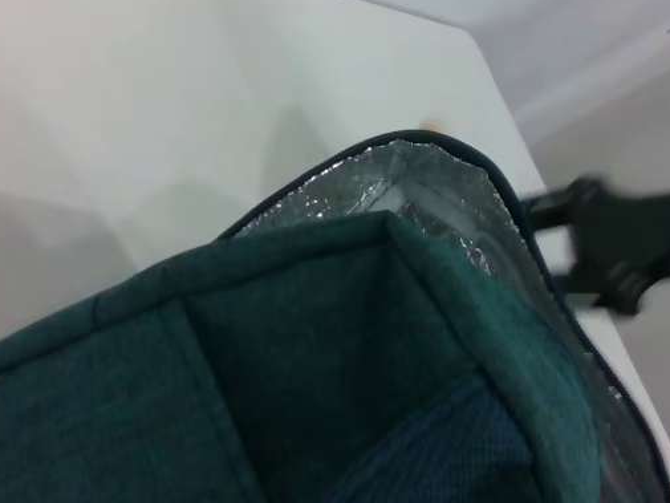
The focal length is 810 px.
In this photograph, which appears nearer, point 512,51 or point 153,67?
point 153,67

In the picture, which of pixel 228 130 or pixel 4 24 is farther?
pixel 228 130

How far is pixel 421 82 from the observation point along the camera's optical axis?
2.314 ft

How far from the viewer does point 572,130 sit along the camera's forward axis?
5.356ft

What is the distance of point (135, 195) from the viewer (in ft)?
1.269

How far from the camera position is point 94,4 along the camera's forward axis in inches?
16.45

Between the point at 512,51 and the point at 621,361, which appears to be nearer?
the point at 621,361

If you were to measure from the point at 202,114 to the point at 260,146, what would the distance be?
4.6 centimetres

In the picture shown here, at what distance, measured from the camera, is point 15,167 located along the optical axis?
33.7cm

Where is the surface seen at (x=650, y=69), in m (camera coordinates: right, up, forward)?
(0.536, 0.310, 1.420)

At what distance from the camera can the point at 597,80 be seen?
1332 millimetres

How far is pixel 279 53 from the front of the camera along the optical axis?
543mm

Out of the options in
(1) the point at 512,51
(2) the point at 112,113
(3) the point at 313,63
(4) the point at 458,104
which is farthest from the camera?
(1) the point at 512,51

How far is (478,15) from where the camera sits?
2.700 ft

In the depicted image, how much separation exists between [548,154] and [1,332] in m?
1.492

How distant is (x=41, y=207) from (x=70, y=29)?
0.108 metres

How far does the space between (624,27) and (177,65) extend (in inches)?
32.03

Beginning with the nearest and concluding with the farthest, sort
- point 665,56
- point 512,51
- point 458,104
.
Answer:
point 458,104, point 512,51, point 665,56

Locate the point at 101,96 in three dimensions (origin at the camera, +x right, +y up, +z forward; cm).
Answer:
(-11.5, 7.7, 39.5)

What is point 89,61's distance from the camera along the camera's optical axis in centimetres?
39.9

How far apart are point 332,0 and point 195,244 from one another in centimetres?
30.5

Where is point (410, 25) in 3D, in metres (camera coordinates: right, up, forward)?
(0.068, 0.203, 0.735)

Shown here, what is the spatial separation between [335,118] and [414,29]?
21.7 centimetres
